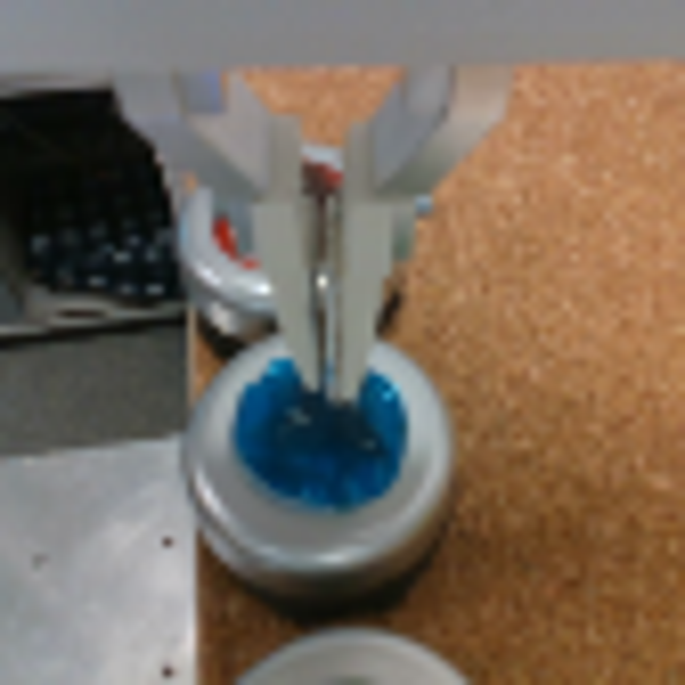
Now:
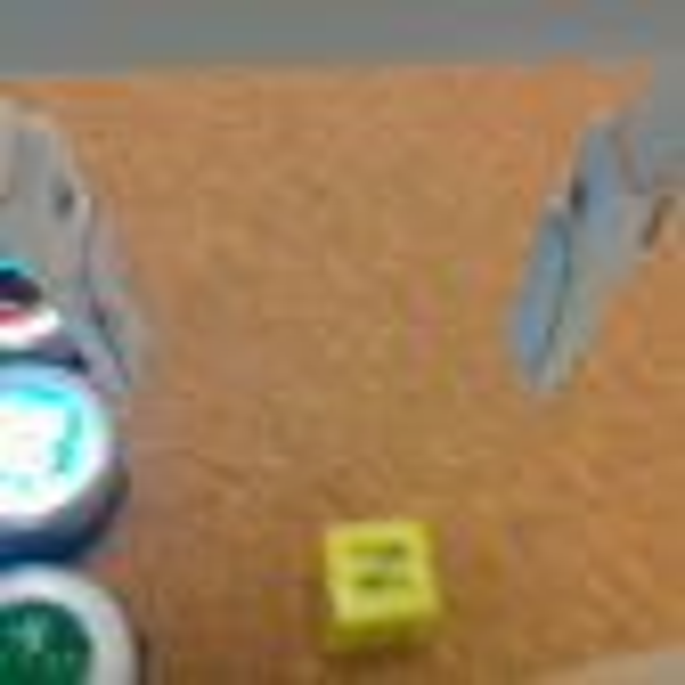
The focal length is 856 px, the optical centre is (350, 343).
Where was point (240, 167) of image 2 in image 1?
[559, 74]
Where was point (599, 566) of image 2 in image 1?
out of view
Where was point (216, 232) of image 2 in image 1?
[535, 159]
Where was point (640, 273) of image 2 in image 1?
out of view
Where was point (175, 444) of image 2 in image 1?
[508, 444]
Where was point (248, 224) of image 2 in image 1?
[578, 147]
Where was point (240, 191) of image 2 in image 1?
[562, 105]
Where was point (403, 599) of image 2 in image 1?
out of view
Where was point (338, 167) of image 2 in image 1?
out of view
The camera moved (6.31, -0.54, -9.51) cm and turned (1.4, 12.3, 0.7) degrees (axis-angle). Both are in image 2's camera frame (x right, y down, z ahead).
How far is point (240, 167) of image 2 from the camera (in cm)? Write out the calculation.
In image 1: (559, 74)
Lens distortion: small
Corrected for the turn = (559, 74) rotated by (-1.4, -12.3, -0.7) degrees = (367, 103)
Parallax in x = 367 - 240 = 127 px
Pixels from centre = 367 - 350 = 17 px
Depth = (focal length * move right - pixels from centre * move ahead) / parallax = (856 * 6.31 - 17 * (-9.51)) / 127 = (5401.36 - (-161.67)) / 127 = 5563.03 / 127 = 43.8 cm
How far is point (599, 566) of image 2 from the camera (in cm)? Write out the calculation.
In image 1: out of view, so can't triangulate
Depth: about 33.5 cm
